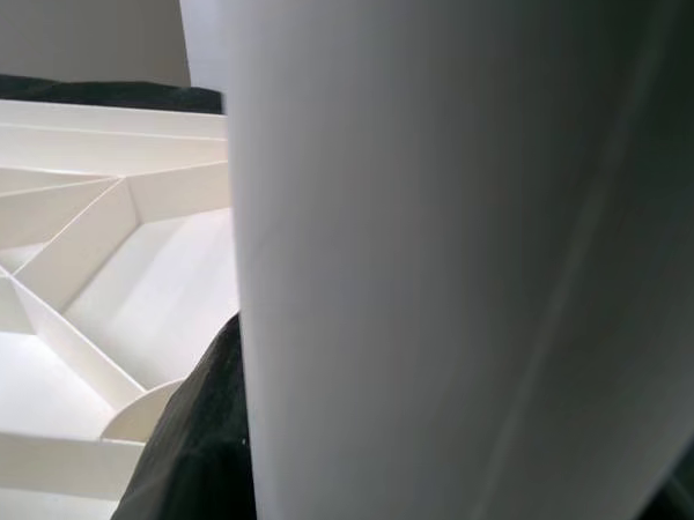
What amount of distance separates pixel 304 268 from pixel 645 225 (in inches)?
1.57

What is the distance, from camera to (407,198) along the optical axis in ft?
0.170

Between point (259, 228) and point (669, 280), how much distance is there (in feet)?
0.169

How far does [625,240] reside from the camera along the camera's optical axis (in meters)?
0.053

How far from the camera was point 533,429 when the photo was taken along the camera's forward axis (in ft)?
0.209

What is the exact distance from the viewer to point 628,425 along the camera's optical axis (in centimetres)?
6.5

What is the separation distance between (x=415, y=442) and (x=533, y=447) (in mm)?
16

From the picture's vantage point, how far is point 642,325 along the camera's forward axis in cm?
5.9

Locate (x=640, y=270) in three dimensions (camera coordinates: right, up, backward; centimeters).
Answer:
(3.4, -0.1, -5.5)

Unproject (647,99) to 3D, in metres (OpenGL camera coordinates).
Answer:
(0.030, 0.016, -0.047)

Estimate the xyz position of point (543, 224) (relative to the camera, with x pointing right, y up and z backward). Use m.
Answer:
(0.021, 0.004, -0.051)

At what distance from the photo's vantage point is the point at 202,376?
7.1cm

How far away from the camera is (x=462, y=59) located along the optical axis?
0.046m

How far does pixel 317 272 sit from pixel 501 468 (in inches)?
1.50

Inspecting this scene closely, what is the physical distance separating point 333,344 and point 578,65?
4.2 cm

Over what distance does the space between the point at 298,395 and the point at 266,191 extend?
0.094 feet

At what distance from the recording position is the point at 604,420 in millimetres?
64

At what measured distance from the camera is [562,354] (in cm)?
5.9
